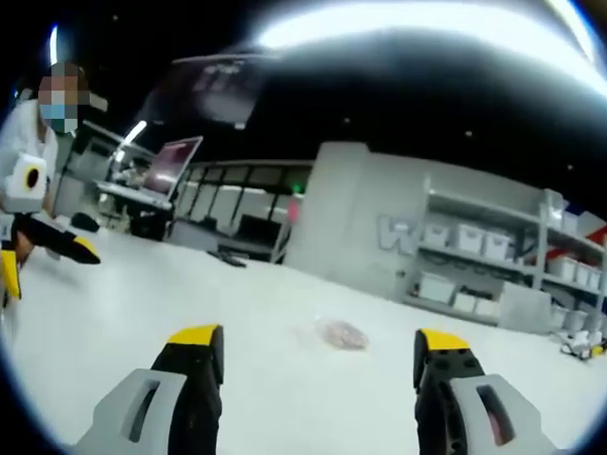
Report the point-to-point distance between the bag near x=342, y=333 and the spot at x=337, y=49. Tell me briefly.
They're about 112.8 inches apart.
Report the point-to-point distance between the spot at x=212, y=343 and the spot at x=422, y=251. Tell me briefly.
They're about 104.9 inches apart.
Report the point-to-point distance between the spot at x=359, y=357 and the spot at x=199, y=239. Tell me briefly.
They're about 102.8 inches apart.
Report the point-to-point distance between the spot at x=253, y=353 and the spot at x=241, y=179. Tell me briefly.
They're about 191.6 inches apart.
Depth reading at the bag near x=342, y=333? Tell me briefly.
I'd say 13.8 inches.
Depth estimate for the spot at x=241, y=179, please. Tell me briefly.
185.6 inches, roughly.
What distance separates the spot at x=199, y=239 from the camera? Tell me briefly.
I'd say 97.4 inches.
